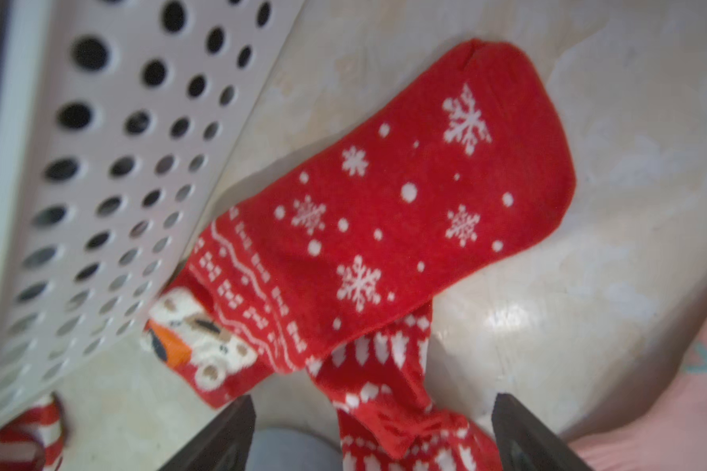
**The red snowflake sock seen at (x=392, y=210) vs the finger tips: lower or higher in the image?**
higher

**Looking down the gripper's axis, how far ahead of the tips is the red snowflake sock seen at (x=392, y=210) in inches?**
2.0 in

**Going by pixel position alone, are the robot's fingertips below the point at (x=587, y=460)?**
no

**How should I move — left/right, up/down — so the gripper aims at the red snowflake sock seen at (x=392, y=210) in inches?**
0.2 in right / 1.9 in up

